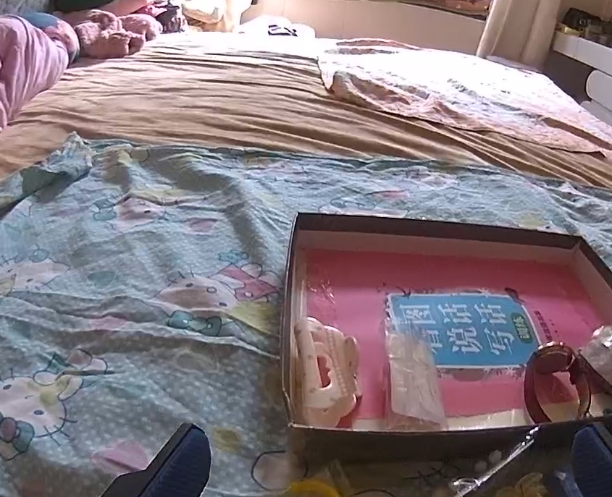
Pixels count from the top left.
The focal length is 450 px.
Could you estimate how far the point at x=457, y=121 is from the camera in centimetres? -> 79.6 cm
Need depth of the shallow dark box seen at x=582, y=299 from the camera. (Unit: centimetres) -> 37.7 cm
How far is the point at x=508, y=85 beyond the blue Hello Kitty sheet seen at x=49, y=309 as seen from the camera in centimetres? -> 91.4 cm
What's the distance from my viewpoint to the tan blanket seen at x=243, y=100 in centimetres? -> 83.1 cm
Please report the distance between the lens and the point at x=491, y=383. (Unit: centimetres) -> 28.6 cm
